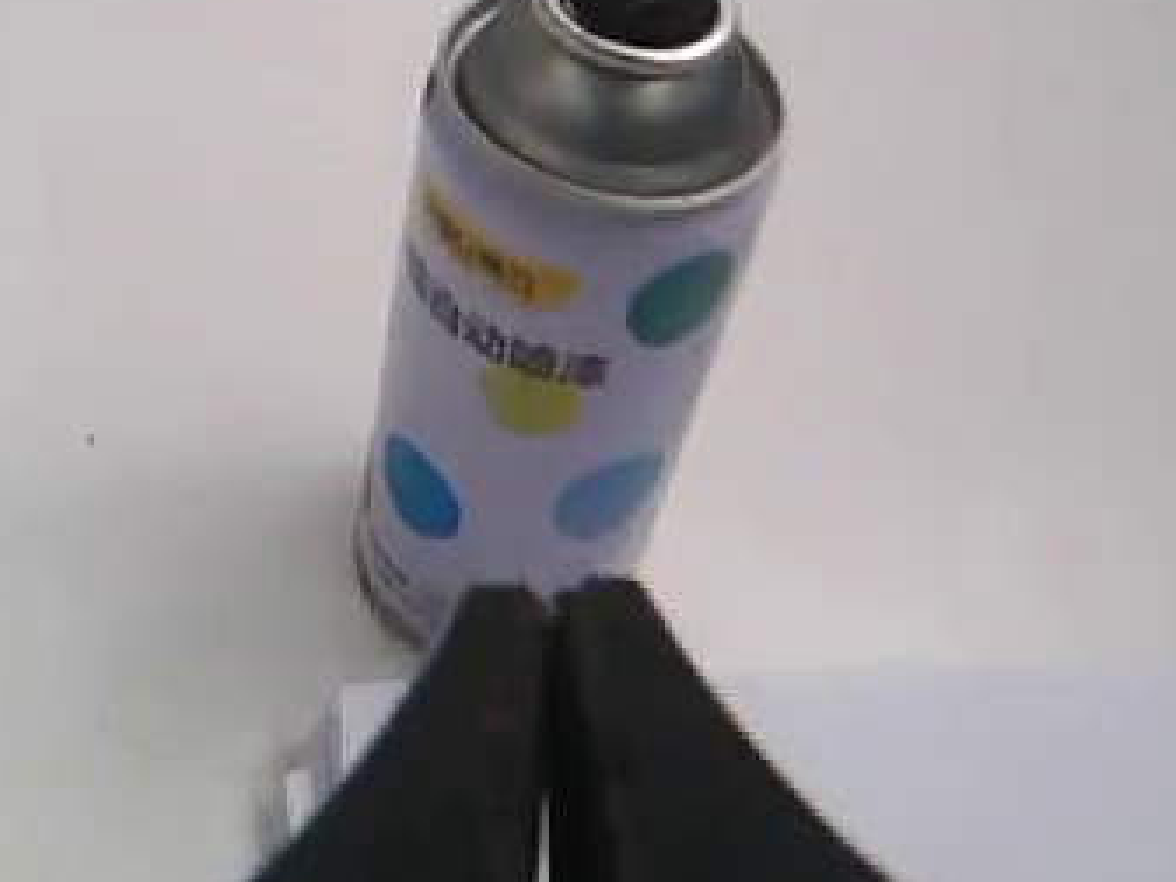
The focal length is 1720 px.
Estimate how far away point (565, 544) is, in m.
0.319
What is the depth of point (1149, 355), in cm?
44.4
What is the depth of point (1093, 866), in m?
0.335
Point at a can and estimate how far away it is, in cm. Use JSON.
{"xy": [600, 113], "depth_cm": 26.2}
